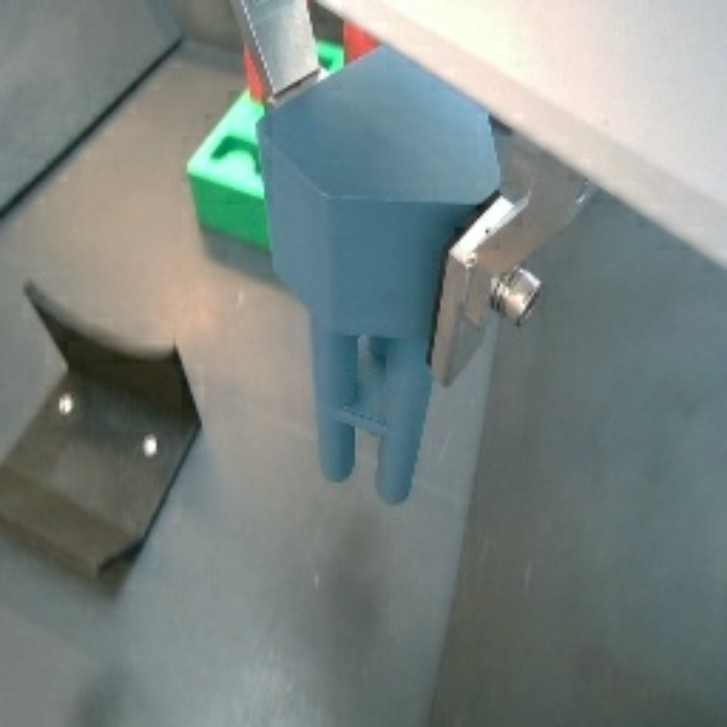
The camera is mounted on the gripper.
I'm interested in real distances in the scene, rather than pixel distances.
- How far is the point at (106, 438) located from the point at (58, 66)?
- 37.6 centimetres
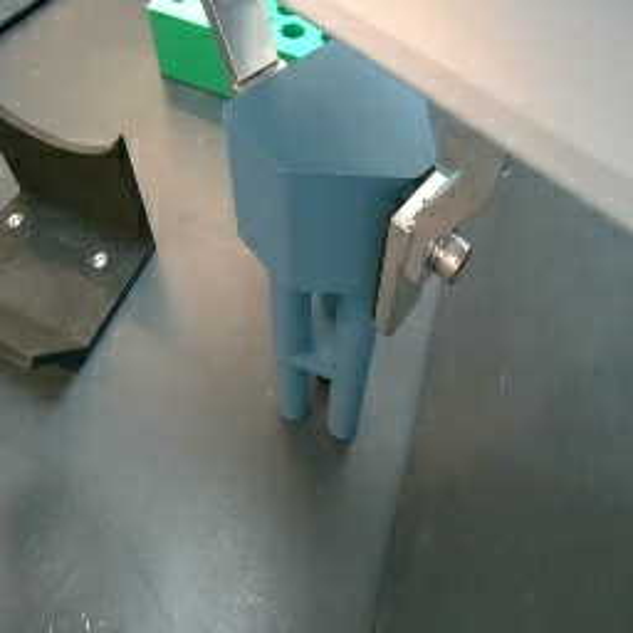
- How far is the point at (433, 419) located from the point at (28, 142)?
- 29.7 centimetres
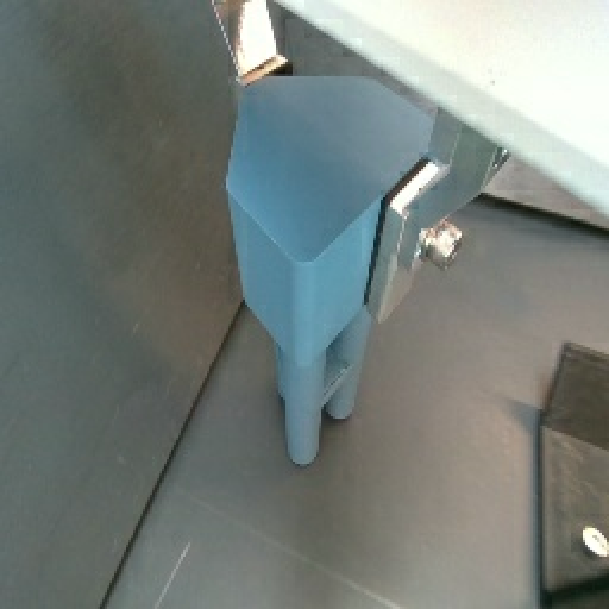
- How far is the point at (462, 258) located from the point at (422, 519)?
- 16.0 centimetres
